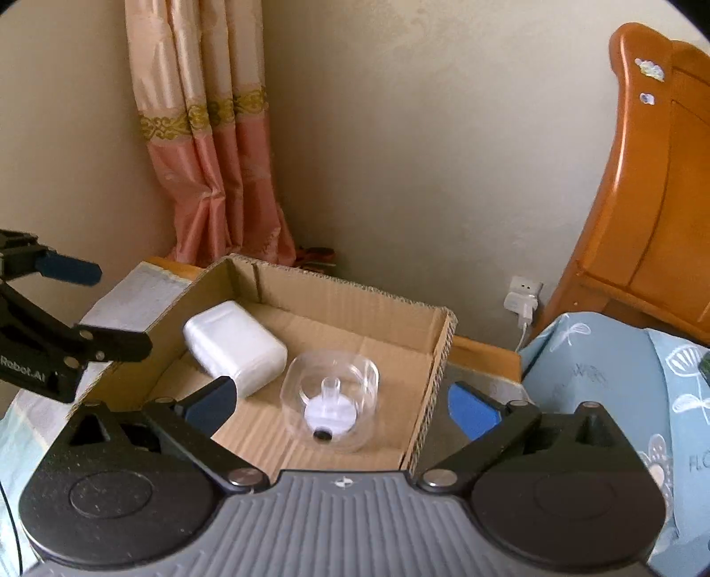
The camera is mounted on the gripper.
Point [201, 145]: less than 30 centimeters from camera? no
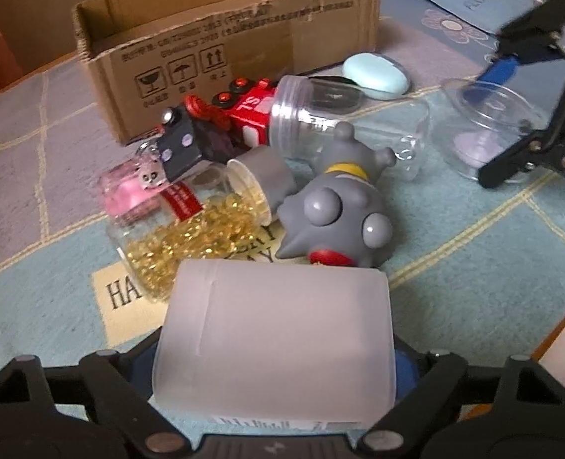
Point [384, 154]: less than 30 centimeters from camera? yes
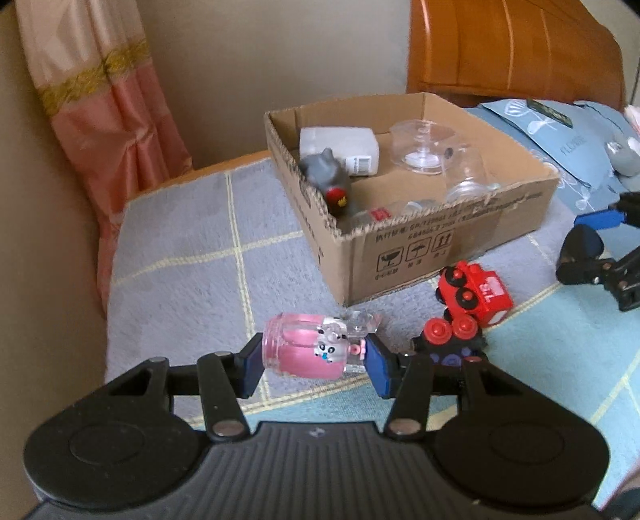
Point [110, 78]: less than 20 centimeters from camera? no
